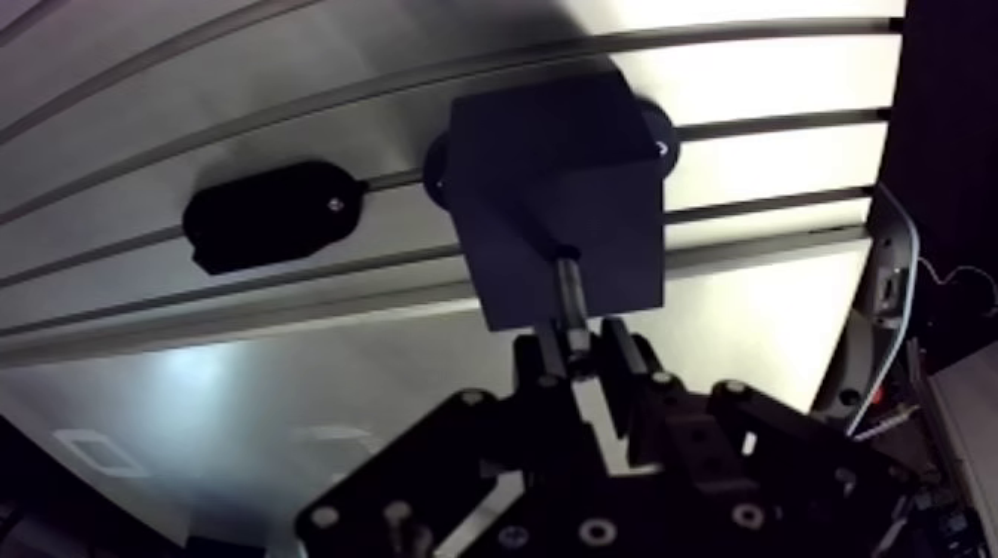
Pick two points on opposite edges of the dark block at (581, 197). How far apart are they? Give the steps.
True size ≈ 7.3 cm
Opposite edges: (452, 217), (660, 185)
Apparent size = √((660 - 452)² + (217 - 185)²) = 210 px
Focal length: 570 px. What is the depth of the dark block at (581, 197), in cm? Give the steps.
Depth = focal length · true size / apparent size = 570 · 7.3 / 210 = 19.8 cm
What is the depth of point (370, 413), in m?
0.402
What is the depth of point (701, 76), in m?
0.225
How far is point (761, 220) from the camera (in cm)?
28.0
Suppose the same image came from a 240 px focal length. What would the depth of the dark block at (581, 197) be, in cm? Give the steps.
Depth = focal length · true size / apparent size = 240 · 7.3 / 210 = 8.3 cm
